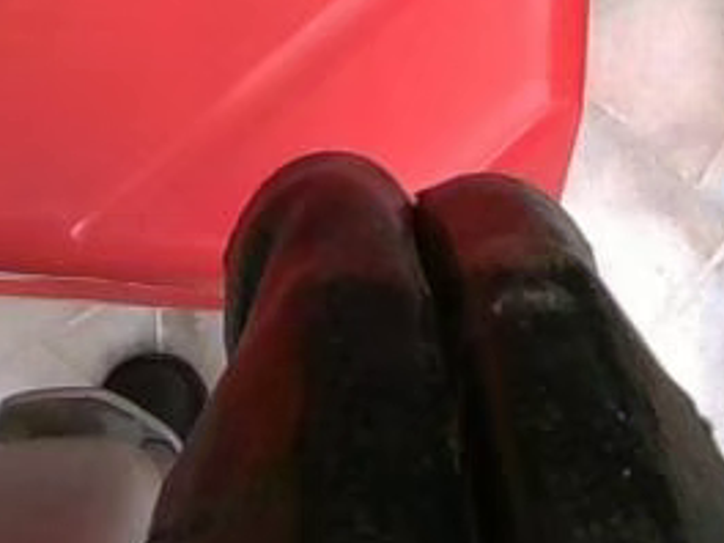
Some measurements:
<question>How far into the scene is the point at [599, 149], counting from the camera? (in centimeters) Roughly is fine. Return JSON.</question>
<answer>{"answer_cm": 64}</answer>
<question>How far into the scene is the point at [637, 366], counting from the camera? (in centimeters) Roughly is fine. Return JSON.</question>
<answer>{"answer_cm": 7}</answer>
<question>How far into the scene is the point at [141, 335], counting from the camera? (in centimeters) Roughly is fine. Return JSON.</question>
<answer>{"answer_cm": 63}</answer>
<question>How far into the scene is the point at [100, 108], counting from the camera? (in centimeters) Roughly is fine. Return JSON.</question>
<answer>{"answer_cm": 18}</answer>
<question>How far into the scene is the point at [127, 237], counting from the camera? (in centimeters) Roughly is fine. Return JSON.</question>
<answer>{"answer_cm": 19}</answer>
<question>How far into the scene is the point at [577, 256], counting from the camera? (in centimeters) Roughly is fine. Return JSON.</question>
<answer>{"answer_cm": 8}</answer>
